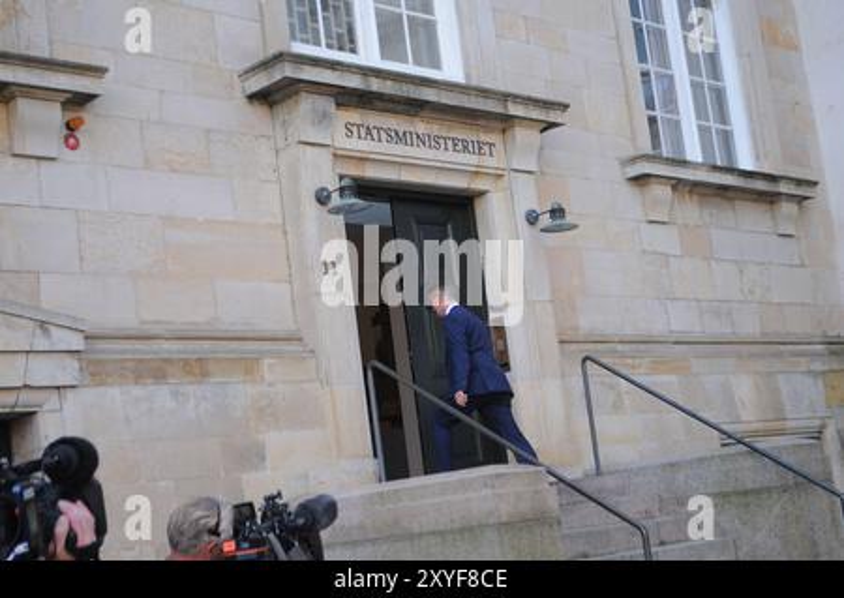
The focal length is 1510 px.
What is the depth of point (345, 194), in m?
10.266
